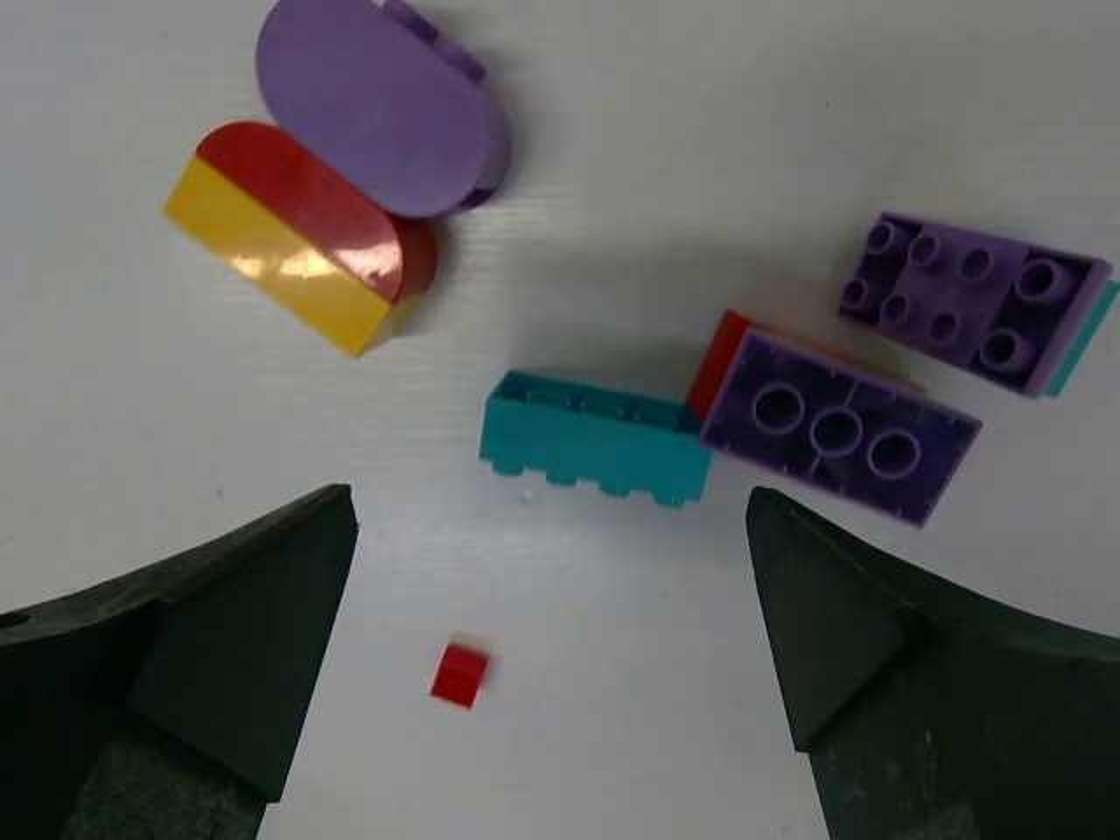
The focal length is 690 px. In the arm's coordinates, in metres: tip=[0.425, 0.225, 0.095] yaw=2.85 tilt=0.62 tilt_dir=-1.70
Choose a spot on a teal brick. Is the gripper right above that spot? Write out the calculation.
Teal brick: at (573, 433)
Where the gripper would land: (571, 446)
Gap right in the picture ~ 0.001 m
Gap up in the picture ~ 0.003 m
Picture right, in the arm's axes = (cos(yaw), sin(yaw)) = (cos(2.85), sin(2.85)) = (-0.958, 0.287)
Picture up, in the arm's axes = (-sin(yaw), cos(yaw)) = (-0.287, -0.958)
Move = gap right * picture right + gap up * picture up = 0.001 * (-0.958, 0.287) + 0.003 * (-0.287, -0.958) = (-0.002, -0.003) m
Goal = tip + move = (0.425, 0.225) + (-0.002, -0.003) = (0.423, 0.222) m
Distance to move = sqrt((-0.002)**2 + (-0.003)**2) = 0.004 m
Lined up (within 0.02 m)? 0.004 < 0.02, so yes
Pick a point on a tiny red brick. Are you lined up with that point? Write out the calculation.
Tiny red brick: at (461, 674)
Where the gripper would land: (571, 446)
Gap right in the picture ~ -0.042 m
Gap up in the picture ~ -0.094 m
Picture right, in the arm's axes = (cos(yaw), sin(yaw)) = (cos(2.85), sin(2.85)) = (-0.958, 0.287)
Picture up, in the arm's axes = (-sin(yaw), cos(yaw)) = (-0.287, -0.958)
Move = gap right * picture right + gap up * picture up = -0.042 * (-0.958, 0.287) + (-0.094) * (-0.287, -0.958) = (0.067, 0.078) m
Goal = tip + move = (0.425, 0.225) + (0.067, 0.078) = (0.492, 0.303) m
Distance to move = sqrt(0.067**2 + 0.078**2) = 0.103 m
Lined up (within 0.02 m)? 0.103 >= 0.02, so no
